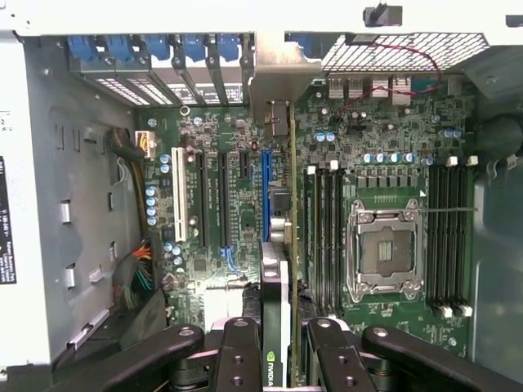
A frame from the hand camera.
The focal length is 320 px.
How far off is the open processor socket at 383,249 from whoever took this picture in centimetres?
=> Its depth is about 31.7 cm.
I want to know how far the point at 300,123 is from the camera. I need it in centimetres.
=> Approximately 30.6 cm.
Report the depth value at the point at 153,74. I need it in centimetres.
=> Close to 20.1 cm.
